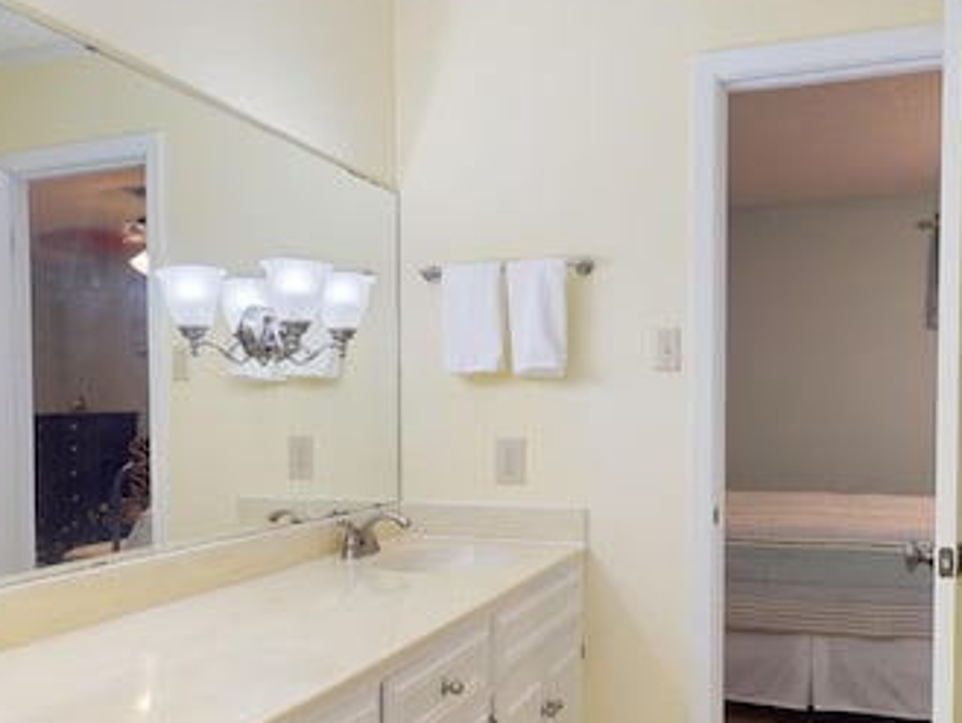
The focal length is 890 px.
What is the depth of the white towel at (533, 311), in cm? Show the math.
Opposite edges: (536, 259), (536, 377)
Real size ≈ 32.7 cm
Size in pixels = 377 − 259 = 118 px
Distance = focal length × real size / size in pixels = 890 × 32.7 / 118 = 246.6 cm
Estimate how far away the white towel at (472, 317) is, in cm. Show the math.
Opposite edges: (471, 263), (476, 375)
Real size ≈ 32.1 cm
Size in pixels = √((476 − 471)² + (375 − 263)²) = 112 px
Distance = focal length × real size / size in pixels = 890 × 32.1 / 112 = 255.1 cm
